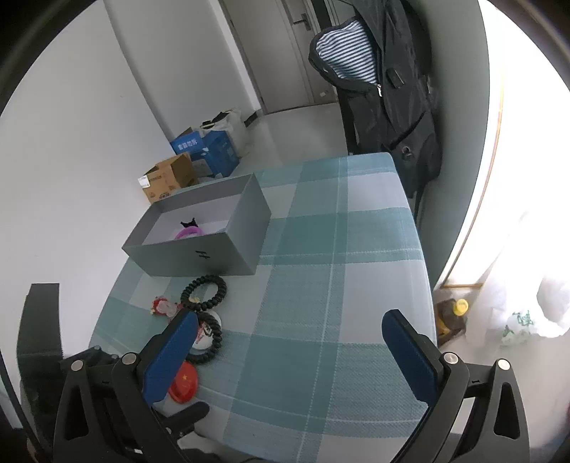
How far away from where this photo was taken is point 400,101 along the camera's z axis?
290mm

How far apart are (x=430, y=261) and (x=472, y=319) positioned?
0.18 metres

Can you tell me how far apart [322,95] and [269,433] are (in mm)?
2533

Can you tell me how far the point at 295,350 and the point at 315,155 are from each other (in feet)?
4.07

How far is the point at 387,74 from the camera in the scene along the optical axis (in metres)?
0.27

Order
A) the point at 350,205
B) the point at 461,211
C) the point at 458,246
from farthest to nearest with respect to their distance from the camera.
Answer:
1. the point at 458,246
2. the point at 461,211
3. the point at 350,205

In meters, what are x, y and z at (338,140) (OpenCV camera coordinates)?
(0.342, -0.597, 1.321)

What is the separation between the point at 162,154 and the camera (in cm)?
113.5

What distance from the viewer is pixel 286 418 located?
0.372 ft

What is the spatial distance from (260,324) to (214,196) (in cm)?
17.4

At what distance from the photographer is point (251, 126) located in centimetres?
211.5

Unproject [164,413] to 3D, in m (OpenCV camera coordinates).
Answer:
(-0.115, 0.166, 0.127)

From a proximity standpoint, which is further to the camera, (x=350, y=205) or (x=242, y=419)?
(x=350, y=205)

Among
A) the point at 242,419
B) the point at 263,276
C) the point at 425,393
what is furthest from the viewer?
the point at 263,276

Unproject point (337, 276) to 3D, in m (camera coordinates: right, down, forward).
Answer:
(0.046, 0.040, 0.189)

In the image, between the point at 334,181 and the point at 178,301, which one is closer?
the point at 178,301

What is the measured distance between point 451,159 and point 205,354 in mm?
443

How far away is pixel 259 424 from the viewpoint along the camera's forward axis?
0.11 meters

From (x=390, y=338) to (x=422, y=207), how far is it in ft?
1.75

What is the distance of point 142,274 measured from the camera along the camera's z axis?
0.28m

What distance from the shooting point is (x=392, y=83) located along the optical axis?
0.27 metres

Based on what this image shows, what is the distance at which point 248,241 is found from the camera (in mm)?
214
